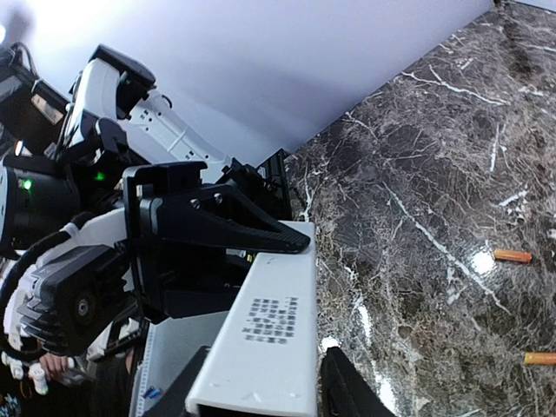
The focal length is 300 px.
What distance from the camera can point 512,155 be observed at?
0.293 metres

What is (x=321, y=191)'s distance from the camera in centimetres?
54.5

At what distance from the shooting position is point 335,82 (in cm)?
63.6

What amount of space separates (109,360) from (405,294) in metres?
0.948

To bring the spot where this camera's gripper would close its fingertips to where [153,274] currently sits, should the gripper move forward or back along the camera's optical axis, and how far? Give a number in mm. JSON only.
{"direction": "forward", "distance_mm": 62}

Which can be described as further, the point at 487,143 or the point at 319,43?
the point at 319,43

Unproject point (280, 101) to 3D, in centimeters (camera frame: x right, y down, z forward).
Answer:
(2.4, -25.4, 67.1)

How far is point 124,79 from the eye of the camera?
0.399 metres

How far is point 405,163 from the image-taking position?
0.431 m

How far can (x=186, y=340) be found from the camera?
1.862ft

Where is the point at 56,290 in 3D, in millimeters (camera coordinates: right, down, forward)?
(-79, 30, 88)

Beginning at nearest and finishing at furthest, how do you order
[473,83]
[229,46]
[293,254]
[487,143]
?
[293,254], [487,143], [473,83], [229,46]

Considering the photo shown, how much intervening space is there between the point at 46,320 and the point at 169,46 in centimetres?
63.8

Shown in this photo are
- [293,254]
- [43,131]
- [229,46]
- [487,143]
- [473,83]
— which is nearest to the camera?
[293,254]

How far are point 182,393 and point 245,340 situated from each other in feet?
0.079

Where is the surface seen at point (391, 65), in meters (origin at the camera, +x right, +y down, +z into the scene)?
(0.285, -0.336, 0.603)

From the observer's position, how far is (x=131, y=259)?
15.6cm

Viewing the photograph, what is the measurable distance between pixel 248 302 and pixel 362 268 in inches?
12.56

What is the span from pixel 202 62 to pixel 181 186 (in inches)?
21.16

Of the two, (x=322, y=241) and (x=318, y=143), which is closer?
(x=322, y=241)

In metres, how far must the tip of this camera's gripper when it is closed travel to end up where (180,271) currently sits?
0.092

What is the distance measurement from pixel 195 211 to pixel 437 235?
0.307 m

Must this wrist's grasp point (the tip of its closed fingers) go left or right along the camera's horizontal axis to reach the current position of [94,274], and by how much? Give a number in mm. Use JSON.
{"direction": "left", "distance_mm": 78}

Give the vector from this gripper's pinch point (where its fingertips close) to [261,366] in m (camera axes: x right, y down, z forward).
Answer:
(-0.002, -0.013, -0.026)

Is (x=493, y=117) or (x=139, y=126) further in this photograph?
(x=139, y=126)

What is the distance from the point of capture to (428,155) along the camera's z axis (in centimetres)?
40.3

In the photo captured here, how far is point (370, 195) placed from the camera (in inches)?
17.74
